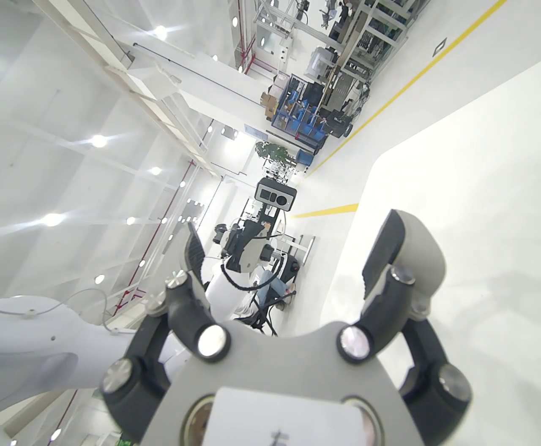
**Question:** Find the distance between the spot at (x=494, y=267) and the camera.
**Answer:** 9.3 in.

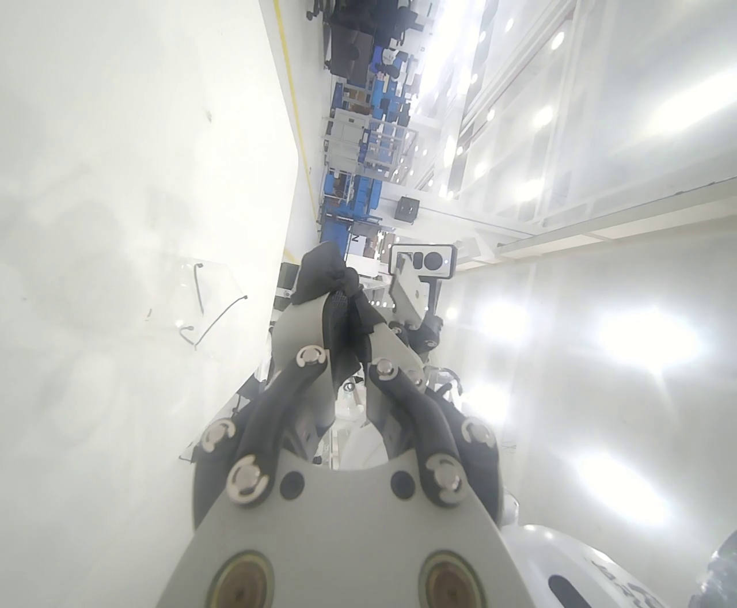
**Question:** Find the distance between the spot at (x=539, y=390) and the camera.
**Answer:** 167.1 in.

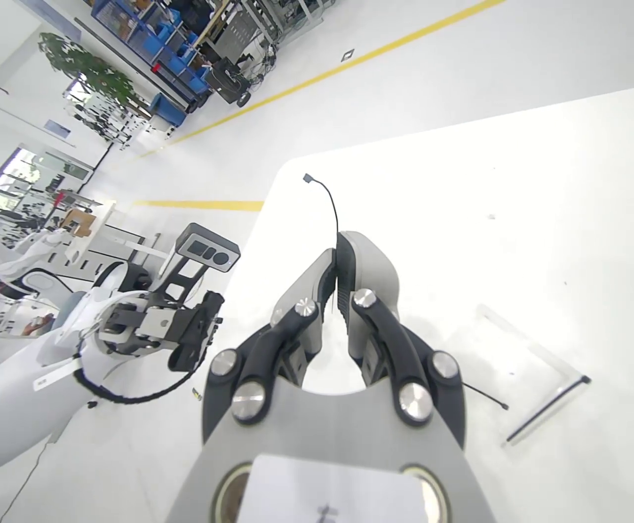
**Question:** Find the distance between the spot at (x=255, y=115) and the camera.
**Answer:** 111.1 in.

